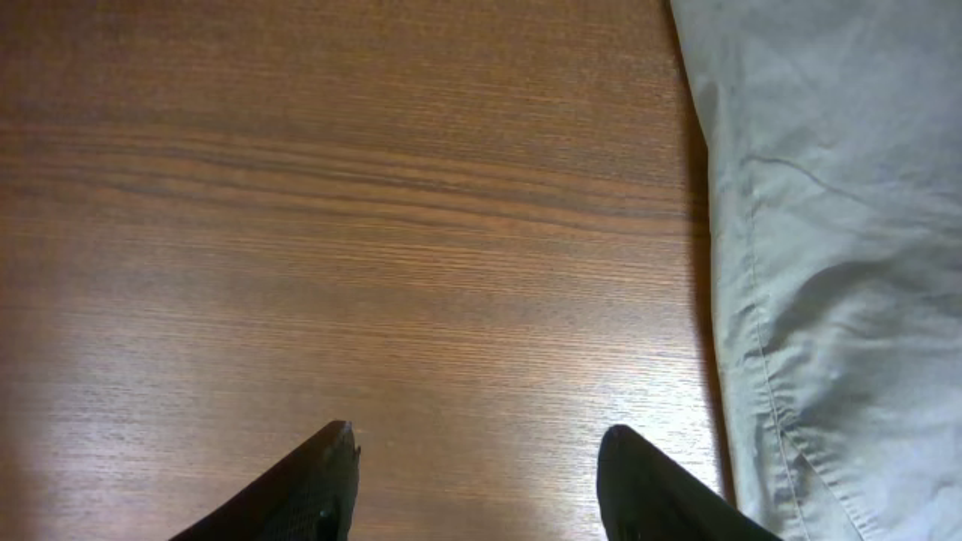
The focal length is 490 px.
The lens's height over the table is 277 mm.
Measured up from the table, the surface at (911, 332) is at 30 mm.
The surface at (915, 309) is 28 mm above the table.
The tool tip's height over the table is 191 mm.
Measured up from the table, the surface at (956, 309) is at 34 mm.
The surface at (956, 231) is 18 mm above the table.
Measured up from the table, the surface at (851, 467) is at 35 mm.
